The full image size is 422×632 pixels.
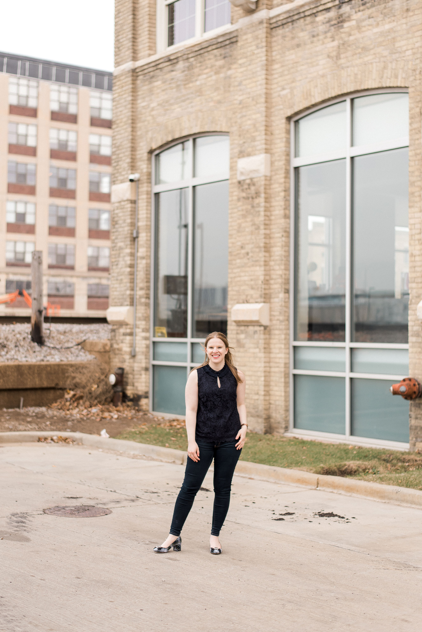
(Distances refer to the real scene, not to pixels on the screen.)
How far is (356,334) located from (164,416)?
5.01m

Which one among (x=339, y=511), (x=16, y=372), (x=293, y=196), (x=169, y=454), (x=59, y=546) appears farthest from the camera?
(x=16, y=372)

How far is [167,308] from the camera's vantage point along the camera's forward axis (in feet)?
48.2

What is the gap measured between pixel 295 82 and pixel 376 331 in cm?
453

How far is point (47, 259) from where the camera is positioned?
5791 centimetres

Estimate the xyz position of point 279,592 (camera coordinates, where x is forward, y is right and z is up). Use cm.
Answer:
(476, 46, -188)

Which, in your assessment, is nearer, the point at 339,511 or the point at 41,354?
the point at 339,511

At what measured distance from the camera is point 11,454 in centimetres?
1072

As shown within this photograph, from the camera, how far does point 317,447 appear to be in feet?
35.1

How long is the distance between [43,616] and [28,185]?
186 ft

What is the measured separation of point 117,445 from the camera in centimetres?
1136

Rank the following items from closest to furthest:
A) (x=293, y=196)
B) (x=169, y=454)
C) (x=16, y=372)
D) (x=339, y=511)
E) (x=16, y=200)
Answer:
(x=339, y=511) → (x=169, y=454) → (x=293, y=196) → (x=16, y=372) → (x=16, y=200)

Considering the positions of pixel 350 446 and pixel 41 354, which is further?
pixel 41 354

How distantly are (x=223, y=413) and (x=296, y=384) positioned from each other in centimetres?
670

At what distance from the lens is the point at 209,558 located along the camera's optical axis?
5.57 metres

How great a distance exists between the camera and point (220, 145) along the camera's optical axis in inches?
534

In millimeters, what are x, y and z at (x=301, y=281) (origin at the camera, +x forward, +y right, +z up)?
(12219, 1571, 598)

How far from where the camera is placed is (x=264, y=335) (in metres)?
12.2

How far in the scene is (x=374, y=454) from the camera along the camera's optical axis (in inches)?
380

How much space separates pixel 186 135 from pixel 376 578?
10565 mm

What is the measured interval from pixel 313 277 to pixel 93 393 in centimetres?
552

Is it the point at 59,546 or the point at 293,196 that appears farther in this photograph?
the point at 293,196

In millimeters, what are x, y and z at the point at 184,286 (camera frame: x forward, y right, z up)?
(14336, -537, 609)
